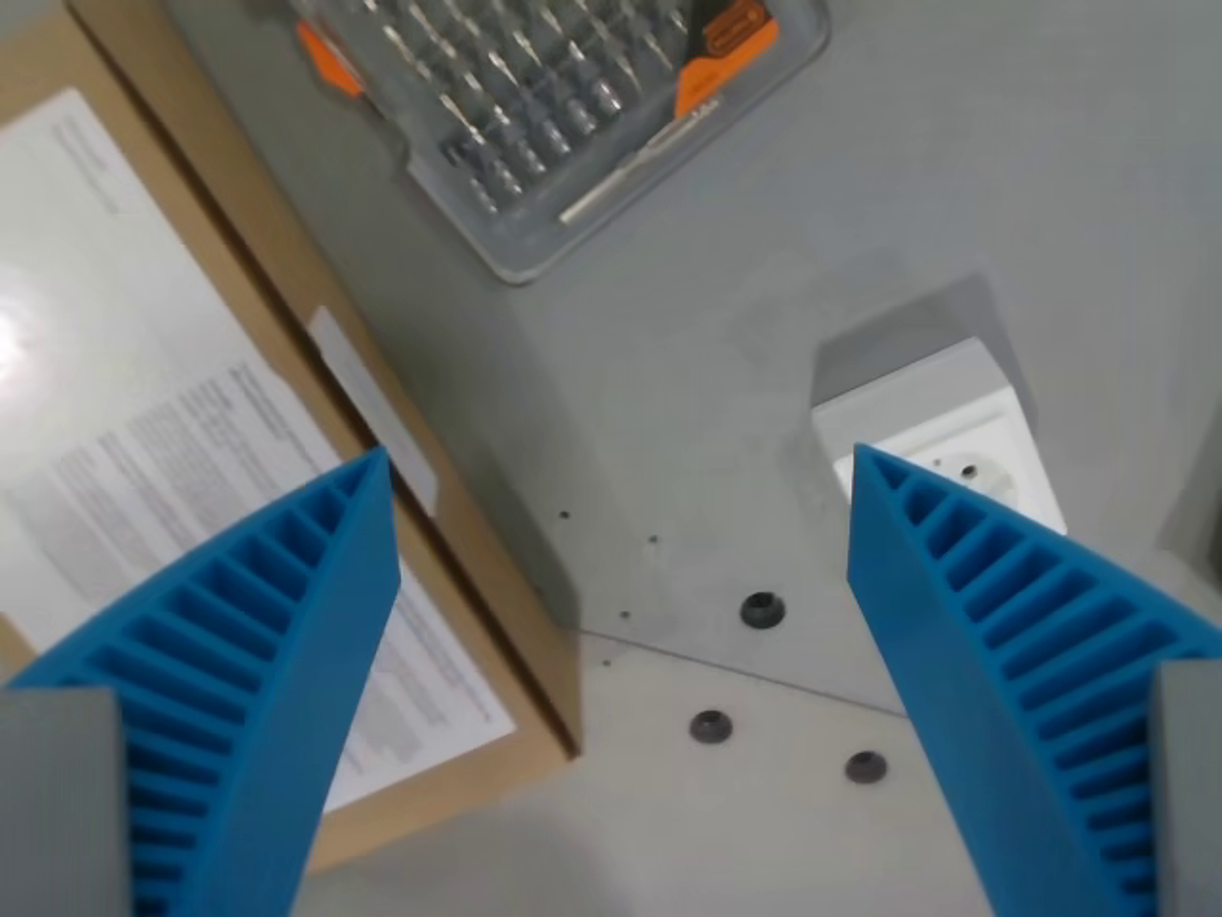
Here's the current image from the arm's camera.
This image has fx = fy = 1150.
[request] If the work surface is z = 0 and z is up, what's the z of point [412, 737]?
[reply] 6.2 centimeters
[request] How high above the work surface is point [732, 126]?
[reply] 0.0 centimeters
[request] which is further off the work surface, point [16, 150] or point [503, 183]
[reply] point [16, 150]
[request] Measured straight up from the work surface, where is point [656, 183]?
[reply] 1.6 centimeters
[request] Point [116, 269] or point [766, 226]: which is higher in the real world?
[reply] point [116, 269]
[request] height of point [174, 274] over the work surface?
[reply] 5.7 centimeters
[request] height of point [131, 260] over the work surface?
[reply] 5.6 centimeters
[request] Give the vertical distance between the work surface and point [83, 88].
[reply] 5.4 centimeters
